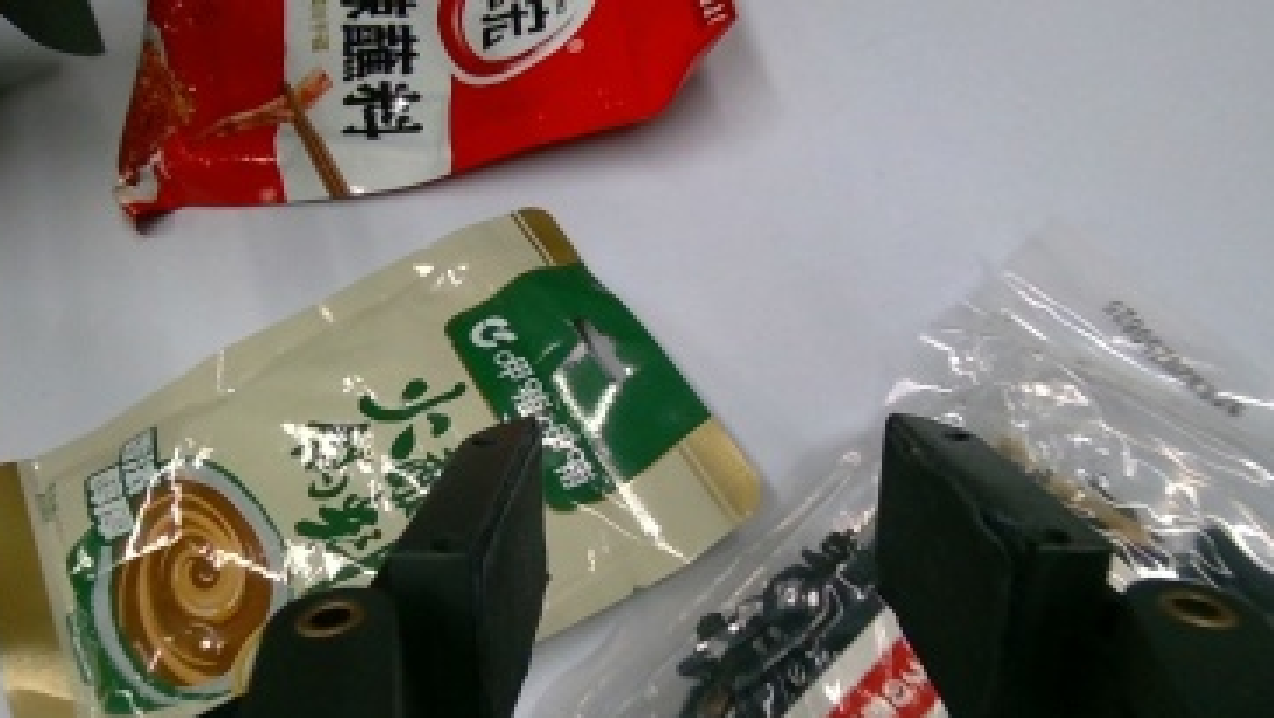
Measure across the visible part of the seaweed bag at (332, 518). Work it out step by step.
Physical span ~ 18.9 cm
Edge pixels: (3, 683), (661, 354)
Apparent span = sqrt((661 - 3)**2 + (683 - 354)**2) = 736 px
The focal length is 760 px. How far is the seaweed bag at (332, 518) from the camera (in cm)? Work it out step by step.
Distance from the camera = focal length * physical span / apparent span = 760 * 18.9 / 736 = 19.5 cm
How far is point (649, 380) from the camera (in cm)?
20.6
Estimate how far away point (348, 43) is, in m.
0.274
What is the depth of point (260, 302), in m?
0.240
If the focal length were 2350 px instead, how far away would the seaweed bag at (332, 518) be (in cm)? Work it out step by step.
Distance from the camera = focal length * physical span / apparent span = 2350 * 18.9 / 736 = 60.3 cm
